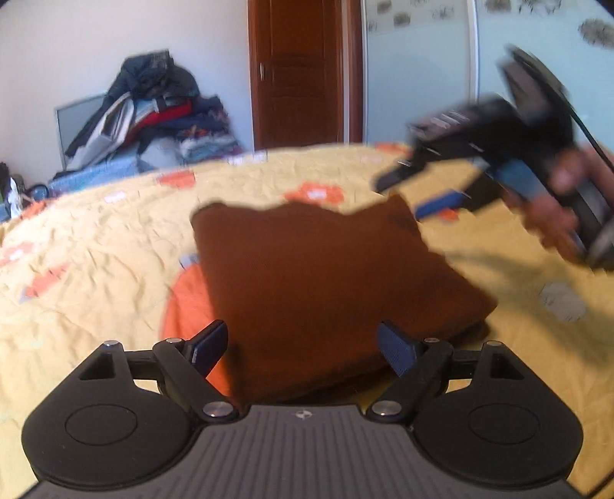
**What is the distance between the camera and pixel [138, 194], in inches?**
20.3 inches

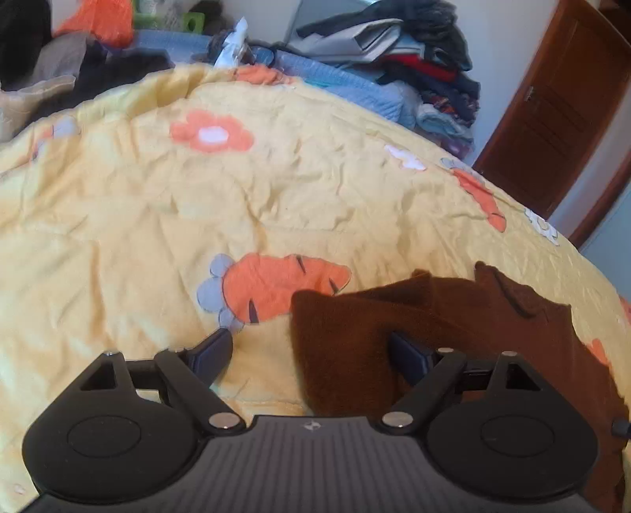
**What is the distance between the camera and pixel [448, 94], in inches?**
55.7 inches

